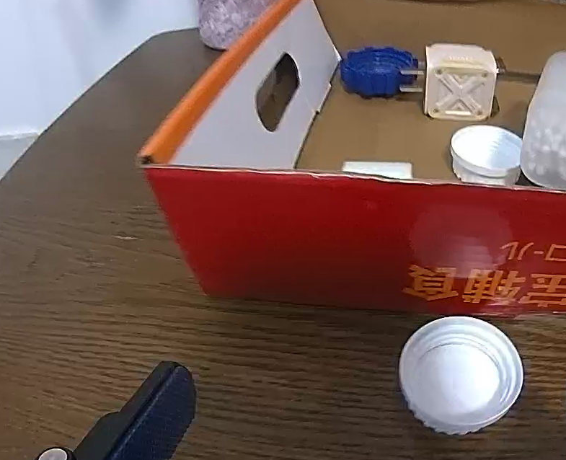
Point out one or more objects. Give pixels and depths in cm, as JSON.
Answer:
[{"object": "box", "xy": [312, 240], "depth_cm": 14.3}, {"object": "cream cube", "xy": [460, 90], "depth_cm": 23.9}, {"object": "white cup", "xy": [482, 153], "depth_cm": 20.3}, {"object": "white lid", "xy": [461, 386], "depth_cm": 12.5}, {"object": "blue lid", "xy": [373, 72], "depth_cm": 27.0}]

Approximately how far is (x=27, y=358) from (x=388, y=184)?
181 millimetres

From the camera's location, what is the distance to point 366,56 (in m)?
0.29

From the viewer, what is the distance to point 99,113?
1.151 ft

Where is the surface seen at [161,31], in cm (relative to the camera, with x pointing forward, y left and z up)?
(51.4, 16.6, 24.8)

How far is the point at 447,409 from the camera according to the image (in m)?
0.12

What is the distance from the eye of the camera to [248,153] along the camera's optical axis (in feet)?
0.64

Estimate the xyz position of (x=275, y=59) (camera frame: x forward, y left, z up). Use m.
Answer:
(0.232, 0.007, 0.093)

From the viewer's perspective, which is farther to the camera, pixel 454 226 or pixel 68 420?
pixel 68 420

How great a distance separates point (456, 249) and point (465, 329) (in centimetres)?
3.0

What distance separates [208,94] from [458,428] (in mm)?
155

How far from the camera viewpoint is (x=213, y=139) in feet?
0.57

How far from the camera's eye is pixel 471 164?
0.20m

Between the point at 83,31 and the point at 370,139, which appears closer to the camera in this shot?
the point at 370,139

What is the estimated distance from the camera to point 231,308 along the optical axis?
0.599 feet

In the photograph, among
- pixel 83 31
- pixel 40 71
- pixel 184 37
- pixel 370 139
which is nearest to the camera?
pixel 370 139

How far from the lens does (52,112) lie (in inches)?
26.20

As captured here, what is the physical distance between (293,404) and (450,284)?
0.228 feet
